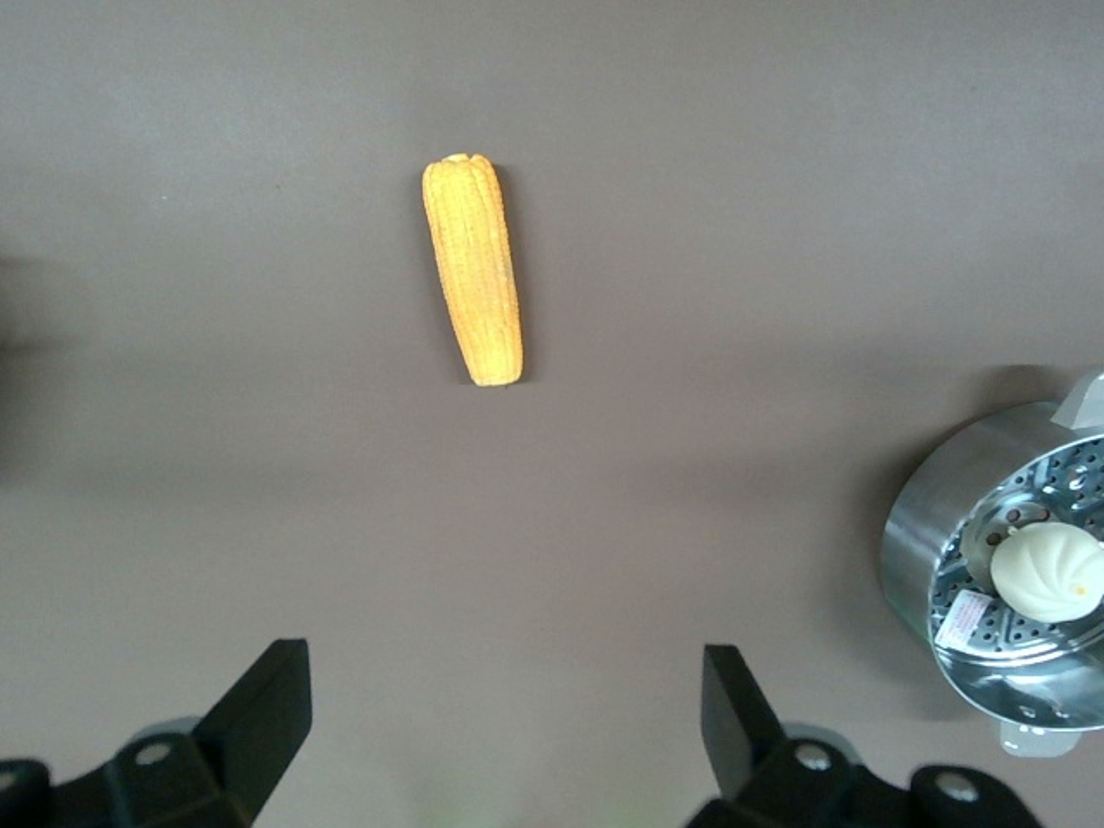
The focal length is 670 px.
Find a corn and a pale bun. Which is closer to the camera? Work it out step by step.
Corn: at (473, 271), depth ≈ 43.8 cm
Pale bun: at (1046, 571), depth ≈ 50.4 cm
Depths: 43.8 < 50.4
Closer to the camera: corn
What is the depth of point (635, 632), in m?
0.569
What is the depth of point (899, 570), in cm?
51.3
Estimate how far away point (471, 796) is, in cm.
62.3
